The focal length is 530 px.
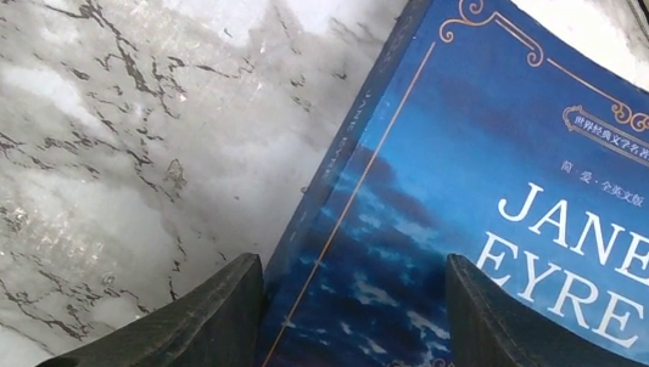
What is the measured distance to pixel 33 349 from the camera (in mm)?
153

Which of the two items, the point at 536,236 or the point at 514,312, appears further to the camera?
the point at 536,236

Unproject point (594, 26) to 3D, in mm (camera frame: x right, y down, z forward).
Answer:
(100, -58, 186)

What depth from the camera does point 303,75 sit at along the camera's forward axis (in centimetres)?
16.3

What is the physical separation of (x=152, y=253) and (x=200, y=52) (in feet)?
0.195

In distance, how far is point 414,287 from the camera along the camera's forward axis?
14.6 centimetres

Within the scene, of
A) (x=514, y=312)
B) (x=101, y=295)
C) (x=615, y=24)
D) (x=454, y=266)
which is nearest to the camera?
(x=514, y=312)

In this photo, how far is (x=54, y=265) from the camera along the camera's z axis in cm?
15.2

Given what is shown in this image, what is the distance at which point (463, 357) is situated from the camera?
11.6 cm

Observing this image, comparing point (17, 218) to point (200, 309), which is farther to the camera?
point (17, 218)

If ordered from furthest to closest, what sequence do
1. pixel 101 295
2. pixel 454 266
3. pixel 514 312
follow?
pixel 101 295 > pixel 454 266 > pixel 514 312

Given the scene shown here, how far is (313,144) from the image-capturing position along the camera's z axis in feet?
0.543

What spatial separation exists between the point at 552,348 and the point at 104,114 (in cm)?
12.8

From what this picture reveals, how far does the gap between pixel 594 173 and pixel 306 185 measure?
87 millimetres

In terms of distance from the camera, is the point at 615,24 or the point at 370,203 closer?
the point at 370,203

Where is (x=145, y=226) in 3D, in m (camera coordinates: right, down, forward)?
(-0.051, 0.013, 0.157)

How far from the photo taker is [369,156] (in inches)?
5.64

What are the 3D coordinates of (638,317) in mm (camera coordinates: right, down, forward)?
(91, 39, 143)

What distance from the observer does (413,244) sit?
0.146 m

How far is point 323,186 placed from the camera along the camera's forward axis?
0.481 feet

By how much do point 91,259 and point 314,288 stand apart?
64mm

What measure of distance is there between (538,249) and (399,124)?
0.179 feet

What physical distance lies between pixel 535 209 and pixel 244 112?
9.0 centimetres
